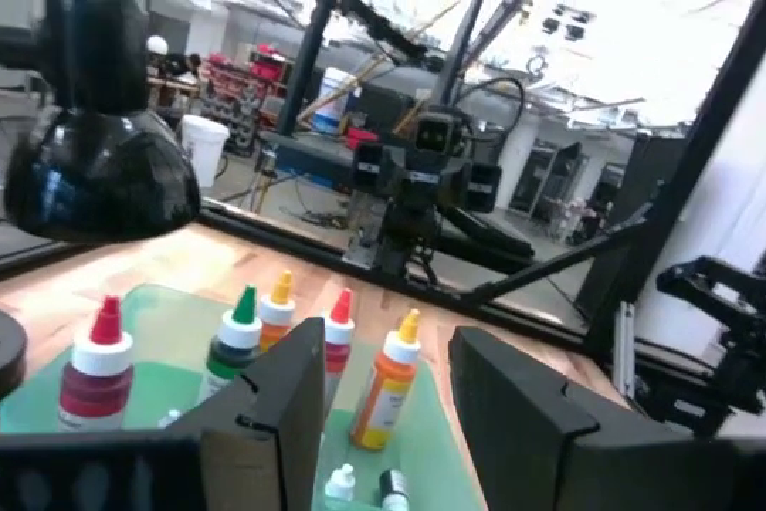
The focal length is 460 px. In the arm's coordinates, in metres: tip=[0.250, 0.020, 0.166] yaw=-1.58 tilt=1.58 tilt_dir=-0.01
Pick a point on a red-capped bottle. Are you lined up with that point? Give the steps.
Red-capped bottle: at (100, 374)
Where the gripper would land, going straight down: below the picture
Error right in the picture ≈ -0.111 m
Error up in the picture ≈ 0.104 m
Picture right, in the arm's axes = (cos(yaw), sin(yaw)) = (cos(-1.58), sin(-1.58)) = (-0.009, -1.000)
Picture up, in the arm's axes = (-sin(yaw), cos(yaw)) = (1.000, -0.009)
Move = error right × picture right + error up × picture up = -0.111 × (-0.009, -1.000) + 0.104 × (1.000, -0.009) = (0.105, 0.110) m
Goal = tip + move = (0.250, 0.020) + (0.105, 0.110) = (0.355, 0.130) m
Distance to move = √(0.105² + 0.110²) = 0.152 m
Lined up (within 0.02 m)? 0.152 ≥ 0.02, so no
